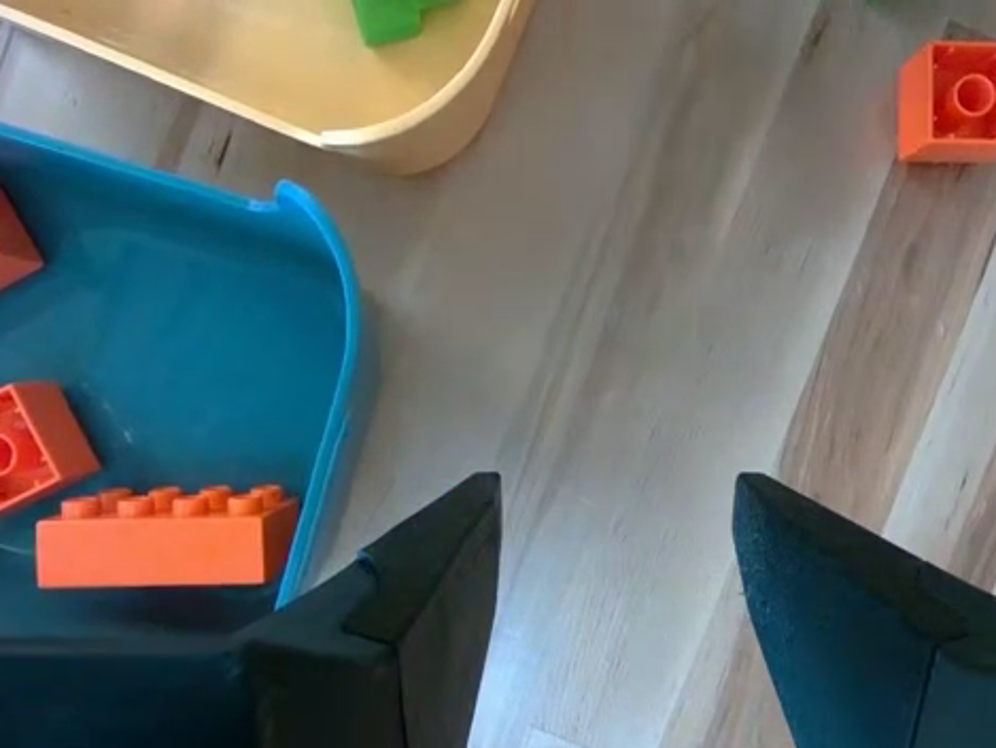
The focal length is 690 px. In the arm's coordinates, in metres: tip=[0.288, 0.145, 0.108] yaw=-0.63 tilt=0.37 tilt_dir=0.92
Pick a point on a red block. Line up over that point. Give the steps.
Red block: at (5, 447)
Where the gripper would land: (594, 453)
Gap right in the image: about -0.180 m
Gap up in the image: about 0.004 m
Image right, in the arm's axes = (cos(yaw), sin(yaw)) = (cos(-0.63), sin(-0.63)) = (0.808, -0.589)
Image up, in the arm's axes = (-sin(yaw), cos(yaw)) = (0.589, 0.808)
Move = gap right * image right + gap up * image up = -0.180 * (0.808, -0.589) + 0.004 * (0.589, 0.808) = (-0.143, 0.109) m
Target = tip + move = (0.288, 0.145) + (-0.143, 0.109) = (0.145, 0.254) m
Length of the move = sqrt((-0.143)^2 + 0.109^2) = 0.180 m
Lined up to begin with (within 0.02 m)? 0.180 >= 0.02, so no
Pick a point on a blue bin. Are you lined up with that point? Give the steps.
Blue bin: at (185, 315)
Where the gripper would land: (594, 453)
Gap right in the image: about -0.135 m
Gap up in the image: about 0.046 m
Image right, in the arm's axes = (cos(yaw), sin(yaw)) = (cos(-0.63), sin(-0.63)) = (0.808, -0.589)
Image up, in the arm's axes = (-sin(yaw), cos(yaw)) = (0.589, 0.808)
Move = gap right * image right + gap up * image up = -0.135 * (0.808, -0.589) + 0.046 * (0.589, 0.808) = (-0.082, 0.117) m
Target = tip + move = (0.288, 0.145) + (-0.082, 0.117) = (0.206, 0.262) m
Length of the move = sqrt((-0.082)^2 + 0.117^2) = 0.143 m
Lined up (within 0.02 m)? 0.143 >= 0.02, so no
